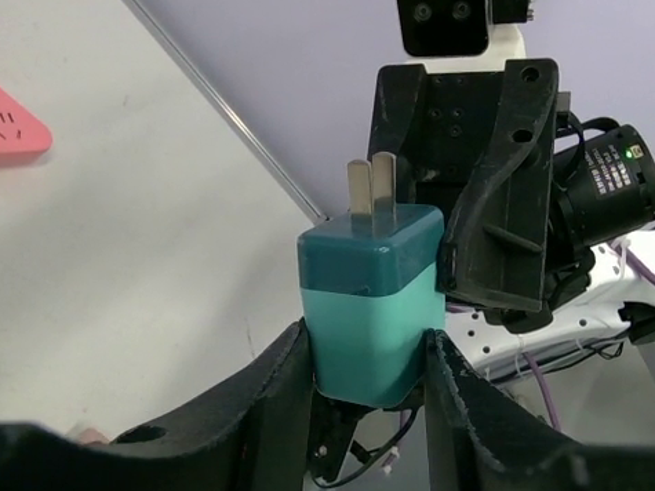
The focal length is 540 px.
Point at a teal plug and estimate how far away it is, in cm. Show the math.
Location: (366, 264)
Opposite edges: (369, 166), (373, 406)
Size in the image = √((373 - 369)² + (406 - 166)²) = 240 px
Real size ≈ 6.1 cm
Distance = focal length · real size / size in the image = 540 · 6.1 / 240 = 13.7 cm
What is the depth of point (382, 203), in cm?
14.0
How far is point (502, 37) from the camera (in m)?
0.248
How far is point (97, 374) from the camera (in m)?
0.421
